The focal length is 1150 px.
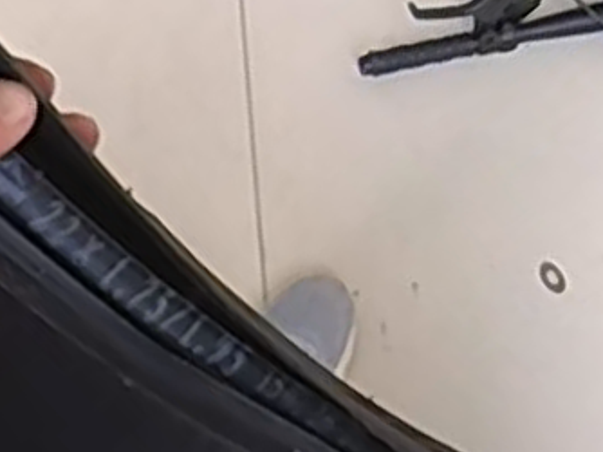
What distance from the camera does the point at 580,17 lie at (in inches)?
46.62

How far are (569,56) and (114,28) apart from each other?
0.468 m

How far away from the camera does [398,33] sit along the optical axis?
1.192 meters

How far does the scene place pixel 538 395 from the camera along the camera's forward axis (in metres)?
1.038

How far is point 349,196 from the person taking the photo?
44.81 inches

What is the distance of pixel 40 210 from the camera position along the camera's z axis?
376 millimetres

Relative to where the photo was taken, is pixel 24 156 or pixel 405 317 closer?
pixel 24 156

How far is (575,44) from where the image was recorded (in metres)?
1.184

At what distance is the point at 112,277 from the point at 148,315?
0.017m

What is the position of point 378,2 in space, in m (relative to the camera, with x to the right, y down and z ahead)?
(0.081, -0.230, 1.212)

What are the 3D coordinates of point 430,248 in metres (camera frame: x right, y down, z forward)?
(0.125, 0.022, 1.111)

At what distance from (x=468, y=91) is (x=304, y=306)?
0.974ft

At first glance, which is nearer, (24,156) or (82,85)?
(24,156)

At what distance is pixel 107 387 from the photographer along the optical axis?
53.6cm

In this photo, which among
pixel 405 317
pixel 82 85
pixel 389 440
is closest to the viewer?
pixel 389 440

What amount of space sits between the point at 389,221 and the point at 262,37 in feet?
0.784

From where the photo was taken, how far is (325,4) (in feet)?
3.996

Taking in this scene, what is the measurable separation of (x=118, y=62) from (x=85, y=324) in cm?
86.5

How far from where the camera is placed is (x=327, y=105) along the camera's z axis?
1175 mm

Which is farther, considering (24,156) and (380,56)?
(380,56)

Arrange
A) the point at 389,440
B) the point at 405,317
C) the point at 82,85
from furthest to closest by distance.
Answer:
the point at 82,85 → the point at 405,317 → the point at 389,440

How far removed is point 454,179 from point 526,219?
3.24 inches

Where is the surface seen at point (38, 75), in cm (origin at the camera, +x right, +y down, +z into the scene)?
(-8.7, -5.0, 39.9)
